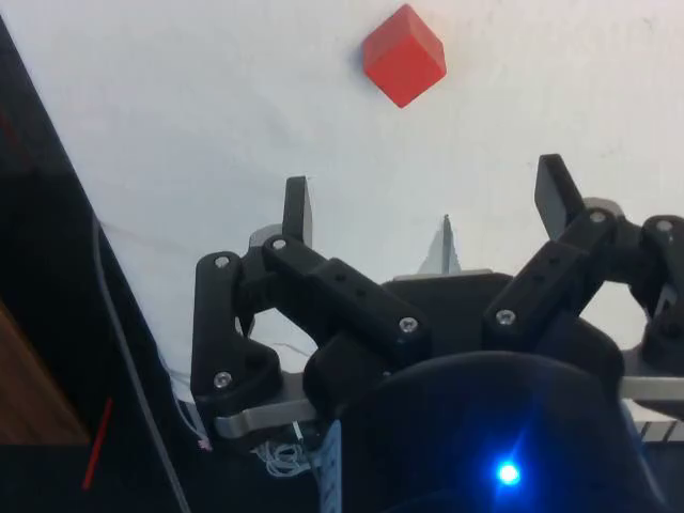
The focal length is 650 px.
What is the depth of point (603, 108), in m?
0.60
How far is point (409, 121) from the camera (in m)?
0.61
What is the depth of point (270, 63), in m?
0.57
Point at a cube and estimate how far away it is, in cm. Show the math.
Position in the image: (402, 55)
Edge pixels: (377, 28), (428, 88)
Size in the image = √((428 - 377)² + (88 - 28)²) = 79 px
Real size ≈ 6.8 cm
Depth = focal length · real size / size in the image = 650 · 6.8 / 79 = 55.9 cm
